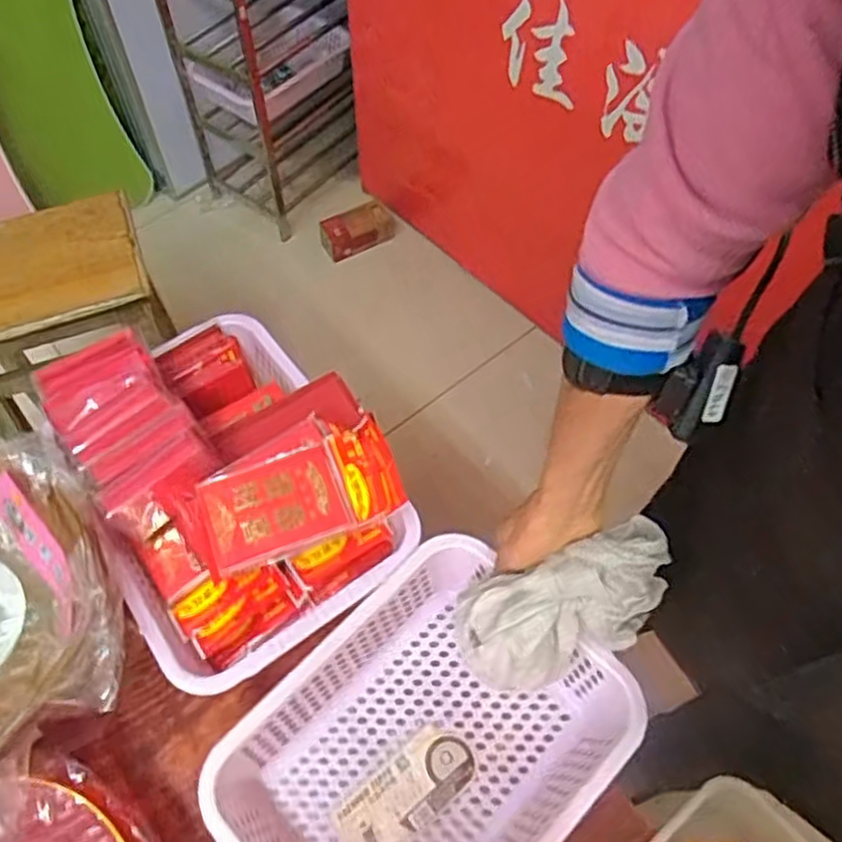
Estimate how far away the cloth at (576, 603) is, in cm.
57.7
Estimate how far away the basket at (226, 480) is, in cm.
69.3
